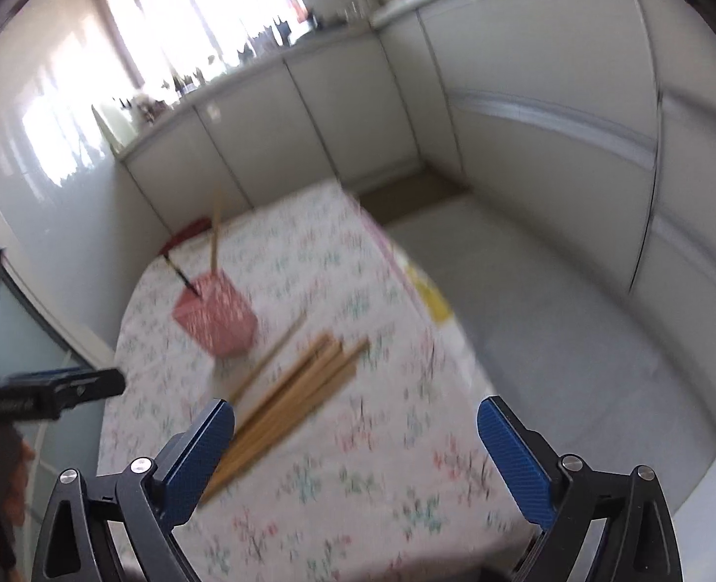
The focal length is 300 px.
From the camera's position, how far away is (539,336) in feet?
1.895

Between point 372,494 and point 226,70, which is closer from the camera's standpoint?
point 372,494

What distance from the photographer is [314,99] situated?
105.6cm

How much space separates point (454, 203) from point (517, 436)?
1.112 m

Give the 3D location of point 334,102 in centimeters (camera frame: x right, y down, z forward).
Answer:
(-9.7, -78.5, 108.3)

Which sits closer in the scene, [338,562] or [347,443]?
[338,562]

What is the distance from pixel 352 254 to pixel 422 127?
3.149 feet

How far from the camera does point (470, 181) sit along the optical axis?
1.016 metres

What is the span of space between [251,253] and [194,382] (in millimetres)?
307

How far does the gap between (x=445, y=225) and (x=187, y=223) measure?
42.82 inches

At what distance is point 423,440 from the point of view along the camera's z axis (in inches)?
8.79

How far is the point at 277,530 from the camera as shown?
199 millimetres

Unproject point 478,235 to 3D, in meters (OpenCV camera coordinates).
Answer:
(0.379, -0.178, 0.893)

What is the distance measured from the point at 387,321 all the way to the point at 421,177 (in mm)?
1167

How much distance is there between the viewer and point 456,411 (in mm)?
229

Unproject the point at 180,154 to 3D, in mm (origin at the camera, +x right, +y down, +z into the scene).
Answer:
(-731, -583, 1016)

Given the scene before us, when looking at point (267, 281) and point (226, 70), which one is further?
point (226, 70)

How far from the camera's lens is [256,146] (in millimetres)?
1105

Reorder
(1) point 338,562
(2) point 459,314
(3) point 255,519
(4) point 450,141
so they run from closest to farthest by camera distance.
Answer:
1. (1) point 338,562
2. (3) point 255,519
3. (2) point 459,314
4. (4) point 450,141

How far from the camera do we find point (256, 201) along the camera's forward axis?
124.8 cm

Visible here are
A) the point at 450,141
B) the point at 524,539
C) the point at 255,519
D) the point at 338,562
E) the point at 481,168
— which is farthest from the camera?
the point at 450,141

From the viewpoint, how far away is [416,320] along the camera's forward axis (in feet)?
1.043

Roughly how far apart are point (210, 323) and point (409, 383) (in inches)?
10.02
